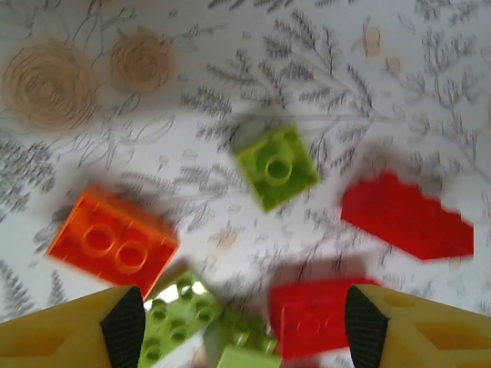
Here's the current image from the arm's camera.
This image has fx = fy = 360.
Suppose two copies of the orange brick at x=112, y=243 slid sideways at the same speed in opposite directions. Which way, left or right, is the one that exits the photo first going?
left
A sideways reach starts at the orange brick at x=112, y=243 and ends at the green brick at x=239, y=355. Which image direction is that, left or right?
right
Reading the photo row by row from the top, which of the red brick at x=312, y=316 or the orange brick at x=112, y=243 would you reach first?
the orange brick
